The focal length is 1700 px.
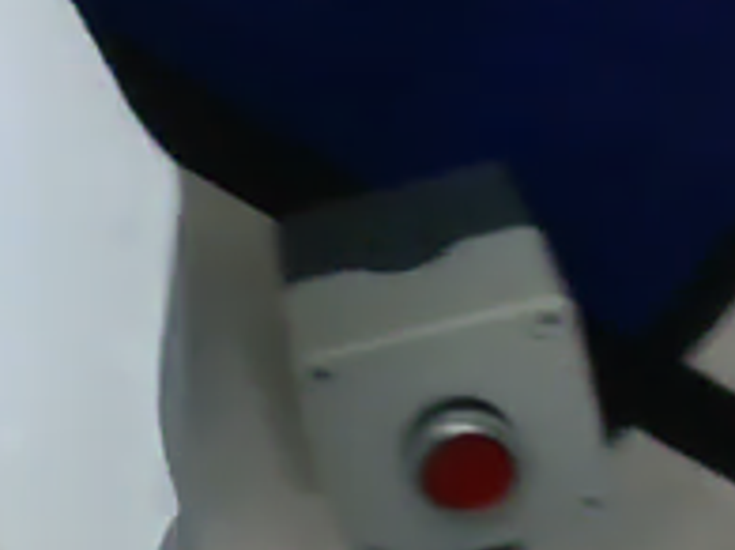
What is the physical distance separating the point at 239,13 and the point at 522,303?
0.380 feet

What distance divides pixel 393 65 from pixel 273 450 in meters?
0.137

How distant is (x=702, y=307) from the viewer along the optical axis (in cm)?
54.1

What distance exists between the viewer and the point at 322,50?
1.588ft

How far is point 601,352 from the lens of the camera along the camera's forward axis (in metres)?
0.545

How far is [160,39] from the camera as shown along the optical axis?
476 millimetres

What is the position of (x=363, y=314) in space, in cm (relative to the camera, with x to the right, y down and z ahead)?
(-0.1, 1.0, 45.0)

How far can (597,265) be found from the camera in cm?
52.9

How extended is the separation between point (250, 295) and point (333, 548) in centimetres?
10.3

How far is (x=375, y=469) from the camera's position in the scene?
1.492 ft

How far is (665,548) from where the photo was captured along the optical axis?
1.924 ft

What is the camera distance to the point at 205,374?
0.534 metres

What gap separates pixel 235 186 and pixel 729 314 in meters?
0.160

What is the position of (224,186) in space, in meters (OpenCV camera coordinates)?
(-0.042, -0.026, 0.502)

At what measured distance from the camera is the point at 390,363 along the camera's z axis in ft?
1.449

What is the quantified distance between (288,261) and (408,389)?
6.0cm

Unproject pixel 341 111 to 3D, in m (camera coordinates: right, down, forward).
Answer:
(-0.008, -0.048, 0.494)
